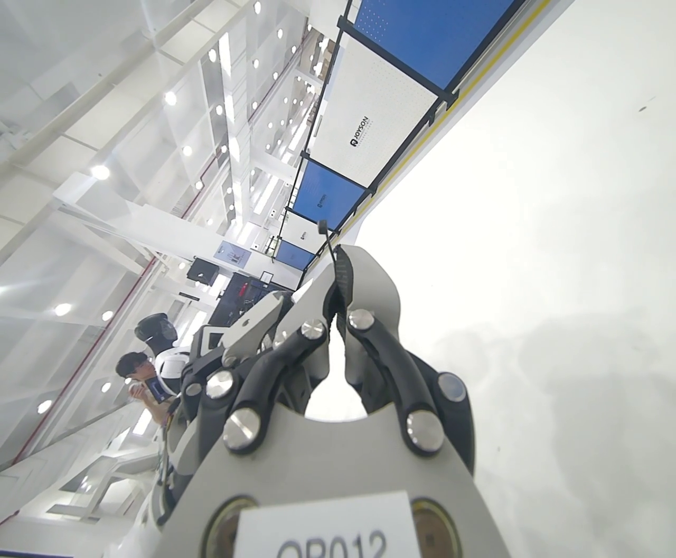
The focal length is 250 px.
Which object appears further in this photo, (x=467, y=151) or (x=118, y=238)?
(x=118, y=238)

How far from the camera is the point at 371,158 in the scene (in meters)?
2.793

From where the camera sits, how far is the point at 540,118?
0.238 m

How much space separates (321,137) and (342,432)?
310.7cm

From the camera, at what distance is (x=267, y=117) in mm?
5884

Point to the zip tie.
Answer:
(327, 241)

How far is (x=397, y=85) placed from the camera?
208.5 centimetres

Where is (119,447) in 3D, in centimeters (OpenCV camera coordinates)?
(-441.0, 358.1, 455.0)

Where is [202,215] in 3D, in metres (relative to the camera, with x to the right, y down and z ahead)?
(-3.471, -1.256, 5.828)

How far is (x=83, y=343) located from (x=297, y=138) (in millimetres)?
6264

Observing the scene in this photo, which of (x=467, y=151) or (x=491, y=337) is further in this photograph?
(x=467, y=151)

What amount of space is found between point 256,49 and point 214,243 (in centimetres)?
450.0

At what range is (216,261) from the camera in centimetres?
434.8

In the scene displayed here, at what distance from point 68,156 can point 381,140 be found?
14.941ft

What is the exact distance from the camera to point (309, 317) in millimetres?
99

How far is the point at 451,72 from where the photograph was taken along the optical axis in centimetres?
190.0

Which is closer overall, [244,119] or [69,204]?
[69,204]

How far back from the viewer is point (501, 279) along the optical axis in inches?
8.06
